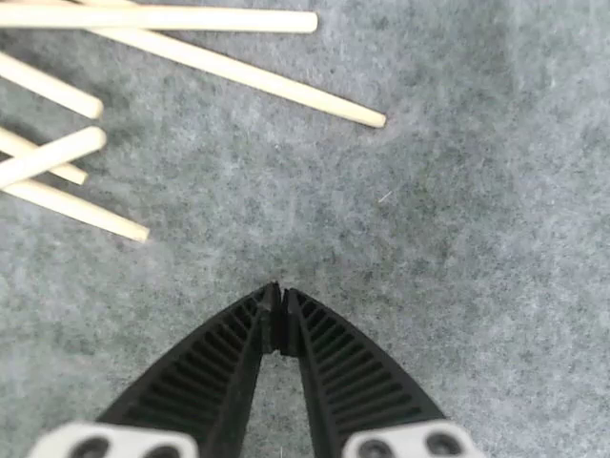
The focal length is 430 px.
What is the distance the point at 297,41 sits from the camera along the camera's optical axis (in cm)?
12.9

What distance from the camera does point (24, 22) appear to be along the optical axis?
11.2 centimetres

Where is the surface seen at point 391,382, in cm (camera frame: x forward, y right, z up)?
(8.9, 1.8, -3.2)

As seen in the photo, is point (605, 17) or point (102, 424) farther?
point (605, 17)

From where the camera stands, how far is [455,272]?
14.5 cm

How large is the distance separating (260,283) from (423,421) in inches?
2.60

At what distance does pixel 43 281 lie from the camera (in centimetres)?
12.2

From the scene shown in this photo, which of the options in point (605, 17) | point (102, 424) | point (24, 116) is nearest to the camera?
point (102, 424)

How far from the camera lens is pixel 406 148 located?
0.451 ft

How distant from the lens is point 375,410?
8.3cm

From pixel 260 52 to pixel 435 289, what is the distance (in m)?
0.093

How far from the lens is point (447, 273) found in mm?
144

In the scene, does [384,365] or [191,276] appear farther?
[191,276]

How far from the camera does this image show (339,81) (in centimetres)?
13.2

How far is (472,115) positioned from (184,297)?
0.107 metres

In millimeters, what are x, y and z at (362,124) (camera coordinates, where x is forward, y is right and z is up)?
(134, 19, 31)

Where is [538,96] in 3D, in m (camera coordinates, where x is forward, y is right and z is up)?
(0.144, 0.078, 0.042)

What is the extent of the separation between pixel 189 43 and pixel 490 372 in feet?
0.472

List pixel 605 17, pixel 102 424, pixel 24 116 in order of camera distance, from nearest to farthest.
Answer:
pixel 102 424 → pixel 24 116 → pixel 605 17

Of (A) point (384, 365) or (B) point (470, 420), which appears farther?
(B) point (470, 420)

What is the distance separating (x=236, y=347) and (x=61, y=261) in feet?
0.192

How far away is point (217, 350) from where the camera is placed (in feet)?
0.329

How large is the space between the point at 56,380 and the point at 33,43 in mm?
94
